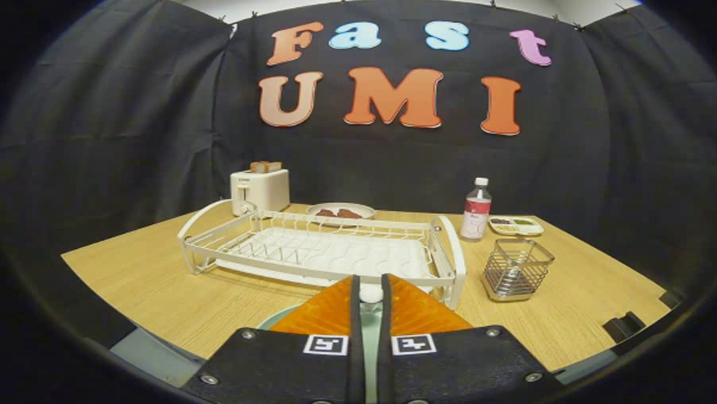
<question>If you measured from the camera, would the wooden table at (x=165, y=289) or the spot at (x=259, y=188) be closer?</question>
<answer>wooden table</answer>
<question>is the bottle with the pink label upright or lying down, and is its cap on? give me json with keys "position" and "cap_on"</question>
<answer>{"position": "upright", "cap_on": true}</answer>
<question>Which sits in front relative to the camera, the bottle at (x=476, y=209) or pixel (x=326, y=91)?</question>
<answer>bottle at (x=476, y=209)</answer>
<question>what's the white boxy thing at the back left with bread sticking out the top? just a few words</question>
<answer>a white toaster</answer>
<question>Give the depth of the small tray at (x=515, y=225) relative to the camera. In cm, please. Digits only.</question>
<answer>66.1</answer>
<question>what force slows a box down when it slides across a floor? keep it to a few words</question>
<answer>friction</answer>
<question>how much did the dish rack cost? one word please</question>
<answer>unknown</answer>
